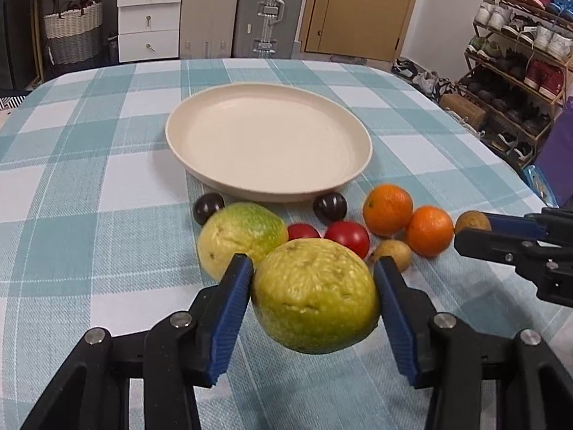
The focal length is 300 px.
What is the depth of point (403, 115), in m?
0.472
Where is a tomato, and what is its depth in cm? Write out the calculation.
Location: (349, 233)
Endpoints: (330, 225), (369, 246)
Size in pixels = √((369 − 330)² + (246 − 225)²) = 44 px
Real size ≈ 3.2 cm
Depth = focal length × real size ÷ size in pixels = 300 × 3.2 ÷ 44 = 21.8 cm
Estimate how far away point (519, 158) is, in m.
1.453
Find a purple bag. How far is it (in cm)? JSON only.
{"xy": [567, 160], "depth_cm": 113.4}
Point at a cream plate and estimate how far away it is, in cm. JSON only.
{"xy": [259, 142], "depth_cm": 31.5}
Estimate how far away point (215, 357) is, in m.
0.065
